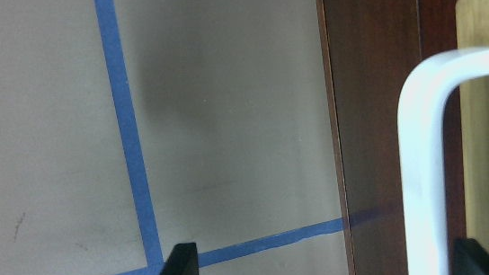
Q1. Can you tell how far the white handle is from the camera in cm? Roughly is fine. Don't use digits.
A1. twelve centimetres

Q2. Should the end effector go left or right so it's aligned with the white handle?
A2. right

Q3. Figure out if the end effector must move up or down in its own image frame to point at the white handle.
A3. up

